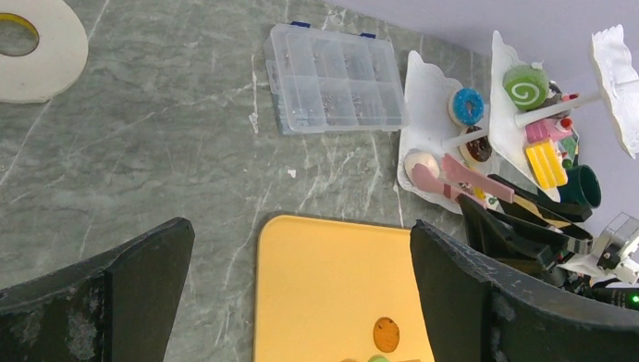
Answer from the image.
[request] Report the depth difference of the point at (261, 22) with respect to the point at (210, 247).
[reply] 0.103 m
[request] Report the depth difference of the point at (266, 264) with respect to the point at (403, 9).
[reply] -0.208 m
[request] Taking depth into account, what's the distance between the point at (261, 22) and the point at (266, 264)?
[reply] 0.311 m
